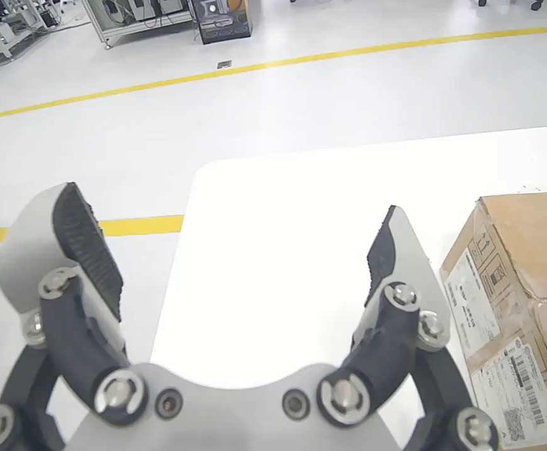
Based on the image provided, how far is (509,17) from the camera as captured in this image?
75.92 inches

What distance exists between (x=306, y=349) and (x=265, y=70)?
1.877 metres

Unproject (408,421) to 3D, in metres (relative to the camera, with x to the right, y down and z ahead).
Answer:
(0.143, 0.208, 0.346)

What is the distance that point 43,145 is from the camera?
1.671 metres

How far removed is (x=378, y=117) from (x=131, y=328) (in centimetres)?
143.4

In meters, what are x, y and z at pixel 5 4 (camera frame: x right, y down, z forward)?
(-3.326, -2.744, 2.909)

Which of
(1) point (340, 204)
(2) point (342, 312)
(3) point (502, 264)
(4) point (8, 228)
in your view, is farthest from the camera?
(4) point (8, 228)

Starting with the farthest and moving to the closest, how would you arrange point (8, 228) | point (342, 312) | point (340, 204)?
point (8, 228) > point (340, 204) > point (342, 312)

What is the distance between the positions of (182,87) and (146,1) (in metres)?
1.414

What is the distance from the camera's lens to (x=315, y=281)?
438mm

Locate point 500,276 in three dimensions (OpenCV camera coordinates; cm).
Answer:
(19.4, 4.3, 27.8)

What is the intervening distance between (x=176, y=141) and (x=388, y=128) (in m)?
1.077

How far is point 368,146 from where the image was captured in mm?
558

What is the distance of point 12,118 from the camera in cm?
193.1

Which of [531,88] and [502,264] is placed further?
[531,88]

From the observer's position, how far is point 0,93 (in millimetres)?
2209

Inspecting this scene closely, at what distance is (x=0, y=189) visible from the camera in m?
1.489

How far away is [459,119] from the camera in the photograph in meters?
1.444

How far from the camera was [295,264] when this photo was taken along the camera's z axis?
1.488 feet

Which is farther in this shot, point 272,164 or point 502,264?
point 272,164

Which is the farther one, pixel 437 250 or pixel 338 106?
pixel 338 106

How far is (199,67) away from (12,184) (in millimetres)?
1426

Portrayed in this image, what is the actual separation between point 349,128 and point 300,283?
1.218 meters
